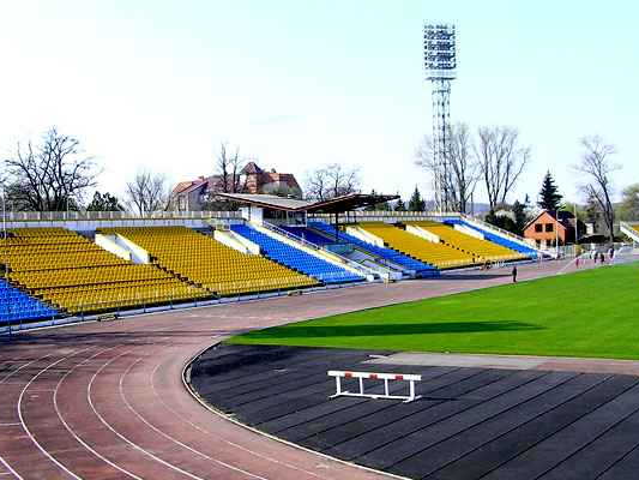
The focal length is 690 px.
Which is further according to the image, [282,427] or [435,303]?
[435,303]

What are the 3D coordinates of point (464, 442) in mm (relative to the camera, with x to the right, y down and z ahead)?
(2890, 4035, 13888)

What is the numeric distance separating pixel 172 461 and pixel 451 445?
18.1 ft

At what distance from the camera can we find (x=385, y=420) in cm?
1575

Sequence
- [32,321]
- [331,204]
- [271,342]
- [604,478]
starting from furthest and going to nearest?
1. [331,204]
2. [32,321]
3. [271,342]
4. [604,478]

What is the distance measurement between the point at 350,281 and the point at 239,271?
34.1ft

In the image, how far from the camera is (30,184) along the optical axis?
6984 centimetres

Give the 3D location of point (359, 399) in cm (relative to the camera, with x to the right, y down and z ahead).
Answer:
(102, 411, 1784)

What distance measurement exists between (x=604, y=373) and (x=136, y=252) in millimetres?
36711

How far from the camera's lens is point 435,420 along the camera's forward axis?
15555mm

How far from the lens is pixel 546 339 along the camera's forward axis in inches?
1019

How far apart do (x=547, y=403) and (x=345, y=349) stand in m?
9.60

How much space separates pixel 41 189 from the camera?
233 feet

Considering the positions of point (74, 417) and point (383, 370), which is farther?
point (383, 370)

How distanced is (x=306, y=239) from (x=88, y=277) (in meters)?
27.6

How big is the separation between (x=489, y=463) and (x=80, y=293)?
103ft

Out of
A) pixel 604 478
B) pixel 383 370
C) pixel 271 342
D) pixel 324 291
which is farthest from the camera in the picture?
pixel 324 291

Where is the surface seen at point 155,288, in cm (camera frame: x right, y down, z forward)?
(-1036, 307, 4291)

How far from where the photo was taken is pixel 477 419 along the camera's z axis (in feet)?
50.9

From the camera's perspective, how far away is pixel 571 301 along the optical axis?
123 ft

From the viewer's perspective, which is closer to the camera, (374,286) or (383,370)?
(383,370)

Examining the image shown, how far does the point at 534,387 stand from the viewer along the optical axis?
18.3m

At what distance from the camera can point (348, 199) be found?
59823mm
